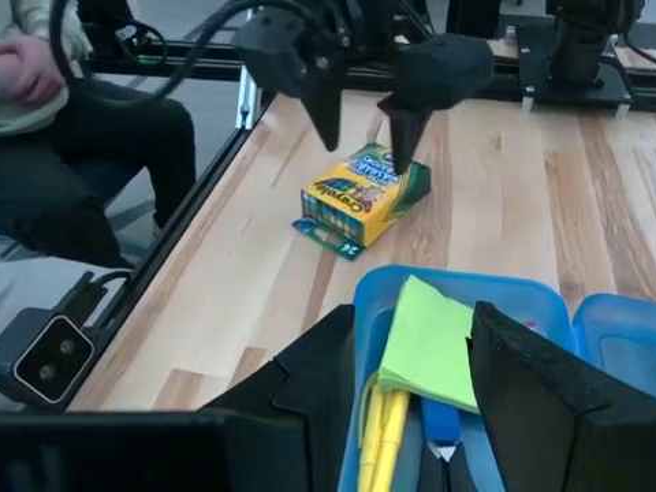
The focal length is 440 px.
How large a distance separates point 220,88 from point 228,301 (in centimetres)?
35.6

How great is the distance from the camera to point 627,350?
28.0 centimetres

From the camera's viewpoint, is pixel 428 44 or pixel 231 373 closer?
pixel 428 44

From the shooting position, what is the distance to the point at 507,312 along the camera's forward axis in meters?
0.300

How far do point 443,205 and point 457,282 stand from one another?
0.123 metres

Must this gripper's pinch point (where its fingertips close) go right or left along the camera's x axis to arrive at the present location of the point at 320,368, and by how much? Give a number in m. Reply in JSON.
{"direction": "left", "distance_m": 0.022}

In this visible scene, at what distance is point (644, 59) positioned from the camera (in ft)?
1.765

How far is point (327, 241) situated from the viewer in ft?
1.261

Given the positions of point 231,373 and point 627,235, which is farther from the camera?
point 627,235

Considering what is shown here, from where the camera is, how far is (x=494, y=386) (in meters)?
0.083

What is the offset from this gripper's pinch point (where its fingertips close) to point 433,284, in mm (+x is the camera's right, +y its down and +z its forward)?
(53, 8, 197)

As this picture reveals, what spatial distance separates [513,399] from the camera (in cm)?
7.5

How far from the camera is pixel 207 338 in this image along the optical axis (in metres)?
0.327

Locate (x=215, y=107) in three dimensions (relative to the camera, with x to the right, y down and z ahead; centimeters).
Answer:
(-13.8, -17.2, 56.4)

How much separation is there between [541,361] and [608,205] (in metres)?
0.390

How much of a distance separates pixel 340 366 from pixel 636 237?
383 millimetres

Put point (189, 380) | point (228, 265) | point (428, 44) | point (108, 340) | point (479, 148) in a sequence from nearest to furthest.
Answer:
point (428, 44)
point (189, 380)
point (108, 340)
point (228, 265)
point (479, 148)

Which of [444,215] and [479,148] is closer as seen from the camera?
[444,215]

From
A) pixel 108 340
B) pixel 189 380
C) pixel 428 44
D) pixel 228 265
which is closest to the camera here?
pixel 428 44

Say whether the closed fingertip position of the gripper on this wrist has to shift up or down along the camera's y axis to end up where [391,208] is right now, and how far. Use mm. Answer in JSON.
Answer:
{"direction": "up", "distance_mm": 51}

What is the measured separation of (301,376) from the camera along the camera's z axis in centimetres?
6.9

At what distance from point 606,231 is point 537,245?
65 millimetres

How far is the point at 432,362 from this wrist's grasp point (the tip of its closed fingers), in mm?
172

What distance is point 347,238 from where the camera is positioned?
378 mm

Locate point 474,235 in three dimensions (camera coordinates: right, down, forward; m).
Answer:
(0.128, -0.009, 0.374)

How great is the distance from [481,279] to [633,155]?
0.915 ft

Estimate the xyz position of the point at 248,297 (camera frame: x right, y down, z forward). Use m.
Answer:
(-0.061, 0.040, 0.351)
